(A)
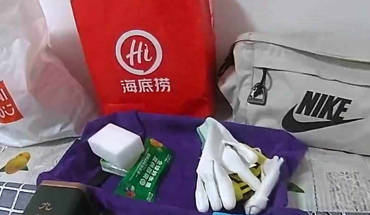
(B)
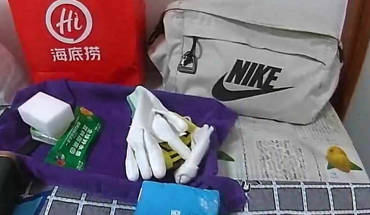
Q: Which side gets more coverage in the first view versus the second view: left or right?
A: Left
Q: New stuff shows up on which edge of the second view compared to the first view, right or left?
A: Right
